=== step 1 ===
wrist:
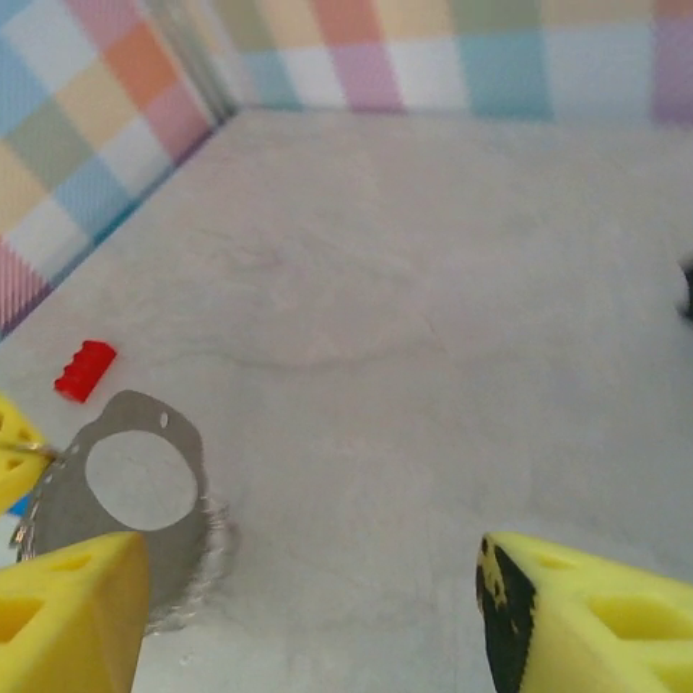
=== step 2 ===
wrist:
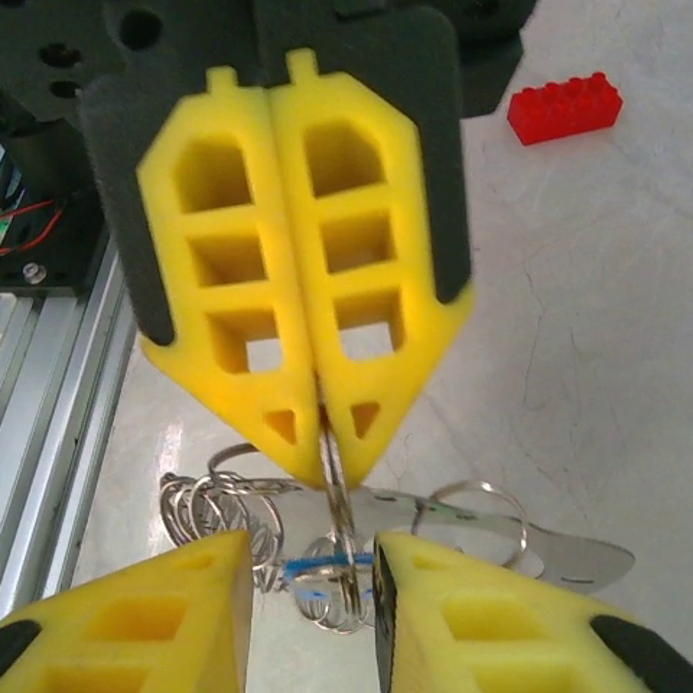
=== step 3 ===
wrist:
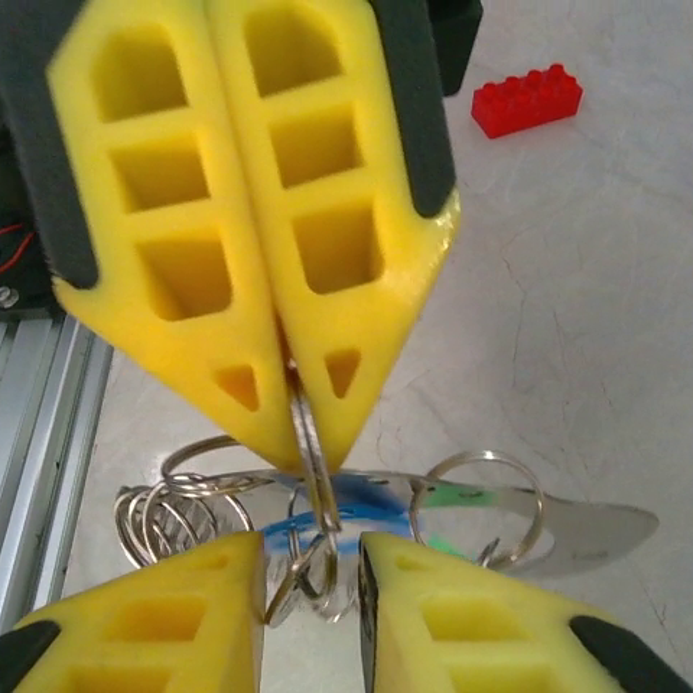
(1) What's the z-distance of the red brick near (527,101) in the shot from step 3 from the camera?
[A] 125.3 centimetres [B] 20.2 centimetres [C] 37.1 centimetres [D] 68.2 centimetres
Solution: [C] 37.1 centimetres
